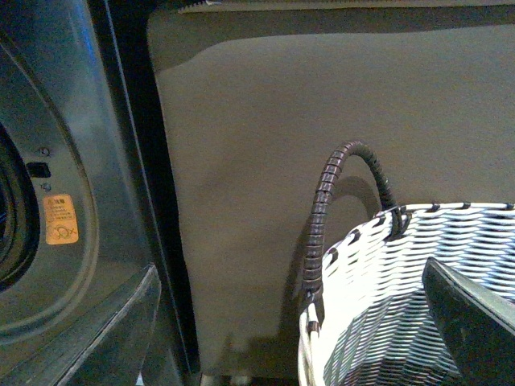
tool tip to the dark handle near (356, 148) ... 158 mm
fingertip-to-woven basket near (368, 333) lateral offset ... 118 mm right
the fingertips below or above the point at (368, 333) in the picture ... above
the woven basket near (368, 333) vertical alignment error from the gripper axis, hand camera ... 246 mm down
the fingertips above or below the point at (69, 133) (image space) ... below
